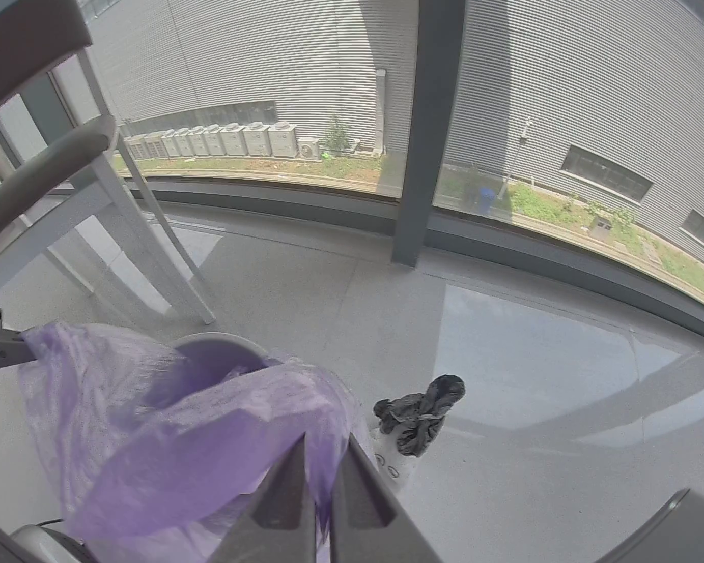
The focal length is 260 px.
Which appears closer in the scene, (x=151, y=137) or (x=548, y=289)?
(x=548, y=289)

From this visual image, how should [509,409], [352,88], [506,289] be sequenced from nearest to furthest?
1. [509,409]
2. [352,88]
3. [506,289]

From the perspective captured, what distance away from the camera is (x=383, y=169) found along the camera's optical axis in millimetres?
650

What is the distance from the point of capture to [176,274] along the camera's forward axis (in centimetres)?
42.1

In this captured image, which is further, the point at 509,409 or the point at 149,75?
the point at 149,75

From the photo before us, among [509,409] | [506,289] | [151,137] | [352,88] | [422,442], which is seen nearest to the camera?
[422,442]

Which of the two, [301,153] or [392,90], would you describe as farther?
[301,153]

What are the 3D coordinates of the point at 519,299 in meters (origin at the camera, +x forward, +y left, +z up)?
(0.586, -0.404, -0.039)

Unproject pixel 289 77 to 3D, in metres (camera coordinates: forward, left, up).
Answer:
(0.517, 0.133, 0.481)

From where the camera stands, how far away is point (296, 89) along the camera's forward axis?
1.767ft

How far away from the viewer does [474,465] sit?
38.1 centimetres

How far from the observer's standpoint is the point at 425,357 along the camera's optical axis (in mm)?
506

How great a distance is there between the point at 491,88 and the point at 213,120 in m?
0.72

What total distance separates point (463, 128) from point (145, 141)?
104.6 centimetres

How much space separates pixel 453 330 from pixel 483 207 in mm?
329

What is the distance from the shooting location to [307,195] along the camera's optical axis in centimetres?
73.1

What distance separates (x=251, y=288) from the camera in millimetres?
607

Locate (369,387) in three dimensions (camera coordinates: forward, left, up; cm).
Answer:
(46.9, -3.5, -19.6)

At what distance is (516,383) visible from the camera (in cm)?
46.6

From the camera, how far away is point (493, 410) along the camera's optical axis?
1.439 feet

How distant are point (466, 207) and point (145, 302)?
34.86 inches

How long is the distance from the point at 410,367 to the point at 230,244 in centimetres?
57.1

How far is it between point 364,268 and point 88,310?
82.3cm
